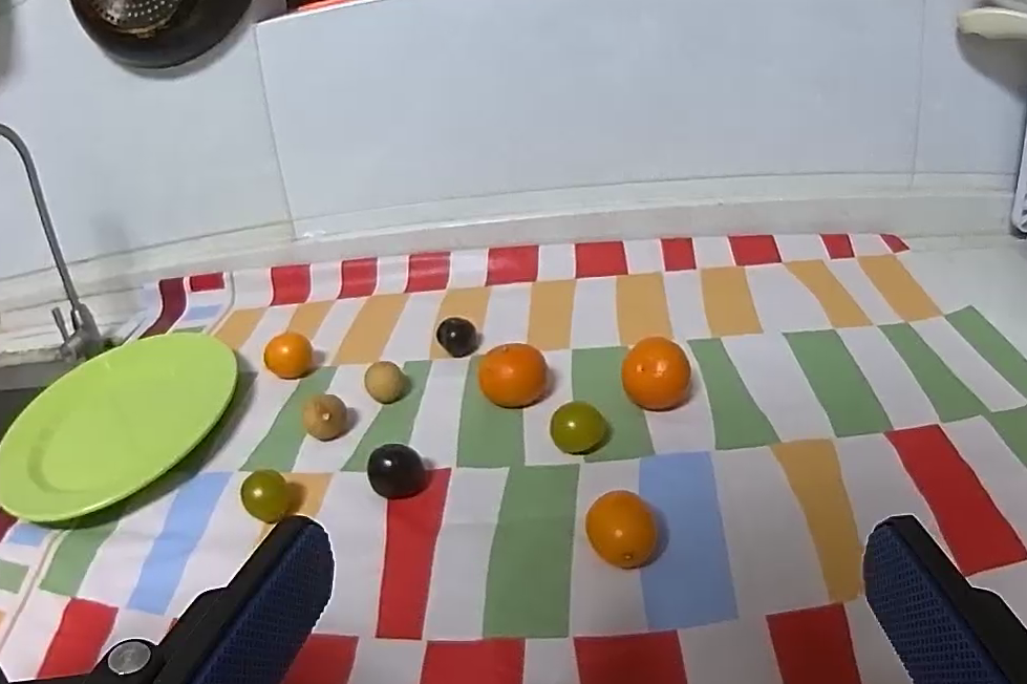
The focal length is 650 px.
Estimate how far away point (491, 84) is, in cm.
50.4
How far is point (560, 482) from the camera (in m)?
0.328
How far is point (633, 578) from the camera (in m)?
0.270
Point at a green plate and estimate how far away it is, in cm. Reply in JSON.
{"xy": [136, 408], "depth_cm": 39.1}
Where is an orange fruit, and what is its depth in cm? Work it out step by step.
Location: (655, 365)
Endpoints: (656, 337), (656, 409)
Apparent size = 409 - 337 = 72 px
Real size ≈ 4.1 cm
Distance = focal length * real size / apparent size = 650 * 4.1 / 72 = 37.0 cm
